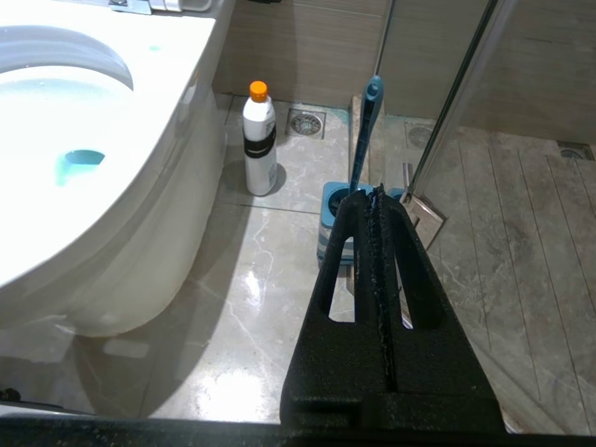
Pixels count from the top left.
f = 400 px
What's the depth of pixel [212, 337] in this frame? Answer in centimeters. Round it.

The camera is separated from pixel [212, 337] by 69 centimeters.

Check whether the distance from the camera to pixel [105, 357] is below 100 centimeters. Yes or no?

yes

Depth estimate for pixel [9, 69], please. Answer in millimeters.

From the lens, pixel [9, 69] is about 592 millimeters away.

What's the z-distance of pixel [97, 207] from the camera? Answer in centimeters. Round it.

Along the camera's viewing axis, pixel [97, 207] is 39 centimeters out.

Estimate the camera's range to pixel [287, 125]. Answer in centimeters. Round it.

In this image, the depth of pixel [287, 125] is roughly 97 centimeters.

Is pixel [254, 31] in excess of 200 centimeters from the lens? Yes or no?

no

